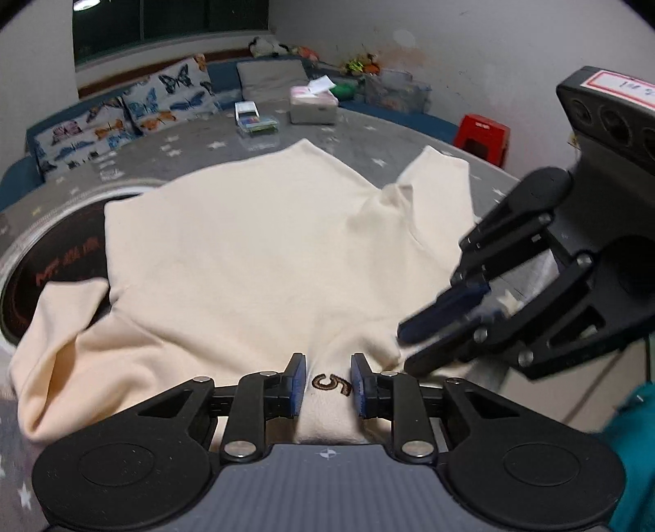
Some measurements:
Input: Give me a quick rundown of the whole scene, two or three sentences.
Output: A cream garment is spread out on a grey tabletop with white stars, with black gripper fingers in the foreground and another black gripper reaching in from the right. Behind the table is a blue bench seat with butterfly-print cushions, a grey cushion and some toys. A red stool stands near the white wall on the right.
Input: Could you figure out which of the grey star-printed table at (212, 138) and the cream sweatshirt at (254, 253) is farther away?
Output: The grey star-printed table is the more distant one.
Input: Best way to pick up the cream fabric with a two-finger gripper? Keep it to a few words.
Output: Pinch a raised fold or edge gently
Input: Work out how far point (358, 277) is from the camera's viewpoint. [cm] No need to be exact.
Output: It's roughly 22 cm from the lens.
Input: Note to self: check how much farther point (300, 152) is from the camera than point (293, 330). [cm] No need to be exact.
Output: 19 cm behind.
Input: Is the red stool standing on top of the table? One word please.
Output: No
